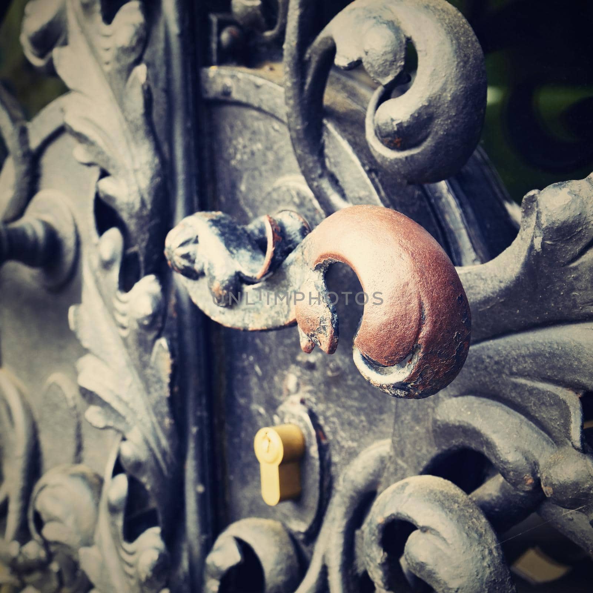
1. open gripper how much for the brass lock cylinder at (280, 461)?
~1.9 cm.
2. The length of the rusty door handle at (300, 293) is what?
~10.8 cm.
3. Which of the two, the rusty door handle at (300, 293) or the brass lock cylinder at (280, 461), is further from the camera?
The brass lock cylinder.
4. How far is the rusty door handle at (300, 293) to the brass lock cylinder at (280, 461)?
~10.7 cm.
